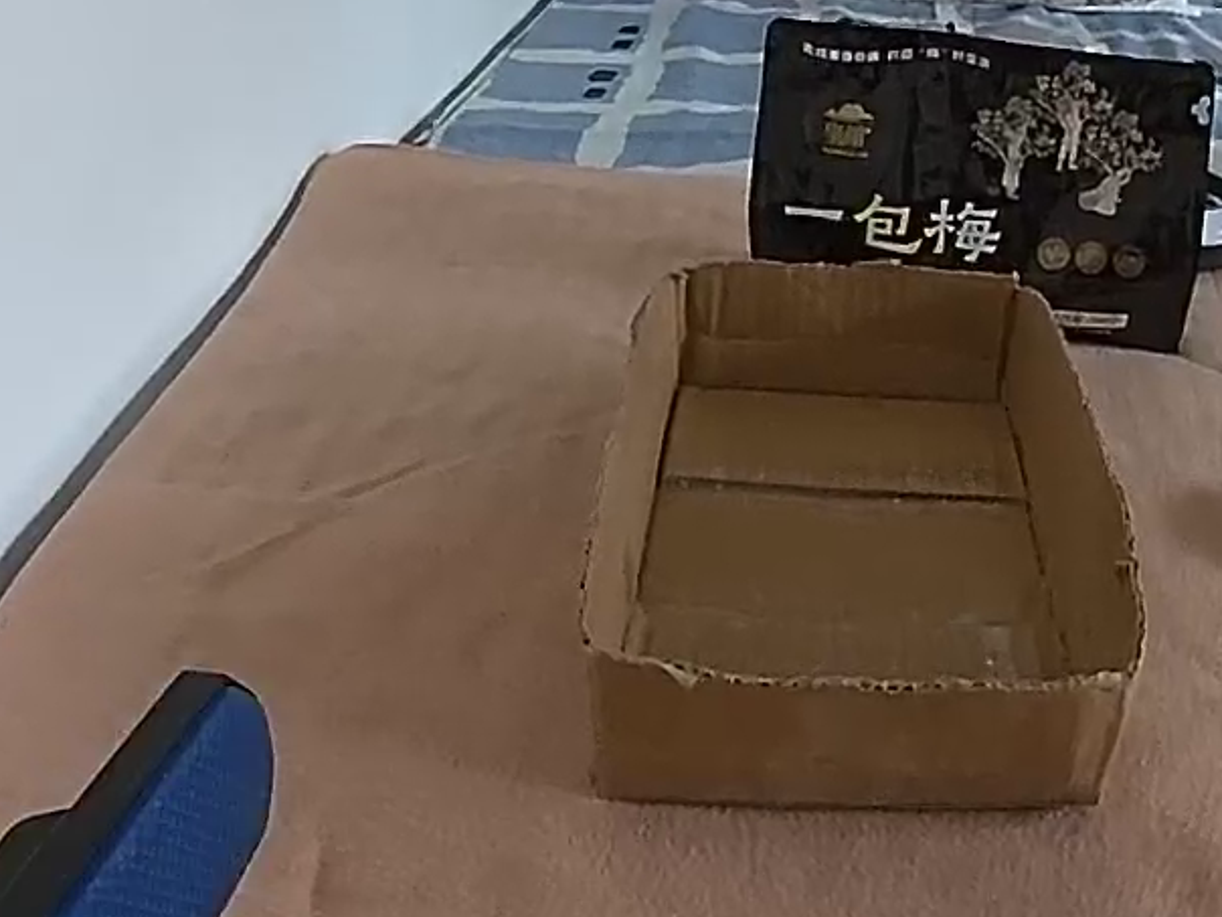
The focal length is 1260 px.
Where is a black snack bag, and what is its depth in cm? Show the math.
Position in the image: (1061, 171)
Opposite edges: (756, 156), (1200, 209)
Apparent span = √((1200 − 756)² + (209 − 156)²) = 447 px
True span ≈ 23.3 cm
Distance = focal length × true span / apparent span = 1260 × 23.3 / 447 = 65.7 cm
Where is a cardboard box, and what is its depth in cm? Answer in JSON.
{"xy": [858, 573], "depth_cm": 47.1}
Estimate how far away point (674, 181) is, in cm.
80.6
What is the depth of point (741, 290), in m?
0.571
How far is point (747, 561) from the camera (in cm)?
47.4
